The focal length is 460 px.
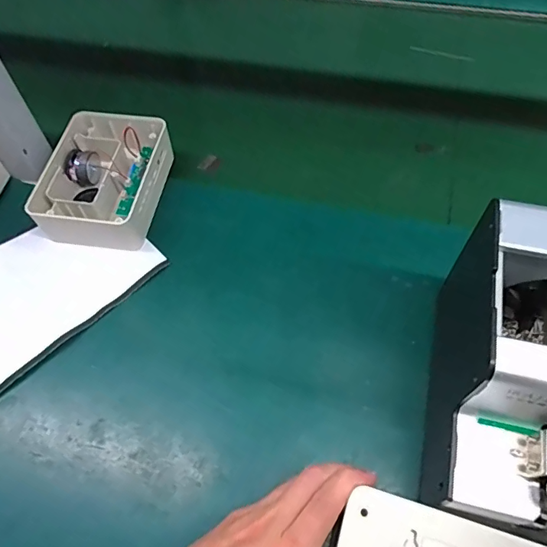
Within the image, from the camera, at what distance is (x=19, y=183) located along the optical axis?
51.4 cm

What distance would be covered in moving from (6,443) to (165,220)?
24.6 centimetres

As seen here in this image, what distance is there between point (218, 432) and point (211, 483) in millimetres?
38

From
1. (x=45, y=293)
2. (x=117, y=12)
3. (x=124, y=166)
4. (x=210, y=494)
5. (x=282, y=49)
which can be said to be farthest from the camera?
(x=282, y=49)

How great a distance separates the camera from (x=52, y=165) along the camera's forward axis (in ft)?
1.53

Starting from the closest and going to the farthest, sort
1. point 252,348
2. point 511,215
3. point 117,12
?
point 511,215
point 252,348
point 117,12

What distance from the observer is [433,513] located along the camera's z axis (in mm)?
294

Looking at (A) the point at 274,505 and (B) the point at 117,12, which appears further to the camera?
(B) the point at 117,12

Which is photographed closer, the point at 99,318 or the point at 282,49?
the point at 99,318

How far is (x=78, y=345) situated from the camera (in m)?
0.42

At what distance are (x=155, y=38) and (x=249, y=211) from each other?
46.1 centimetres

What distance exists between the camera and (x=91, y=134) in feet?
1.66

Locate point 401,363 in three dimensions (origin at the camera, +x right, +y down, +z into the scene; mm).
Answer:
(109, 77, 396)

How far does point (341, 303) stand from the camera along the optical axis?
1.397ft

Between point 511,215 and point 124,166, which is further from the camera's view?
point 124,166

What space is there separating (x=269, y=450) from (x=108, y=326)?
183 mm

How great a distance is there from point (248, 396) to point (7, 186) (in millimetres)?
357

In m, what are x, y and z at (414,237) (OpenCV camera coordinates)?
(0.143, -0.036, 0.471)

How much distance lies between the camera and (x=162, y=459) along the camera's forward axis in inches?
14.45

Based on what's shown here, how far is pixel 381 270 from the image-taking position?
445 mm

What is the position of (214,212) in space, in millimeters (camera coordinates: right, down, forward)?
(-64, -65, 495)

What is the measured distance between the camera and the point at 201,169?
536 mm

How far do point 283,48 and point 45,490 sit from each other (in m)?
0.75
